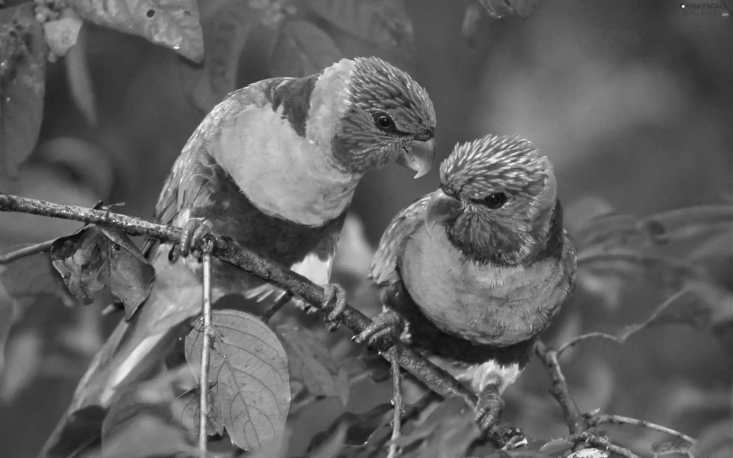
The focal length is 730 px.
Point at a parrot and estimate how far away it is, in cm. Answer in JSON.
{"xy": [265, 198], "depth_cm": 36.3}
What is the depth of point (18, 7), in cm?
36.4
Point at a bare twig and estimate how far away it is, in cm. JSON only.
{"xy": [204, 352], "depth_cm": 31.8}
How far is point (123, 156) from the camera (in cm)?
36.5
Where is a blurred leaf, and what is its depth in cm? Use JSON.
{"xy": [246, 376], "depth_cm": 34.3}
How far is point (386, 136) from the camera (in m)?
0.357
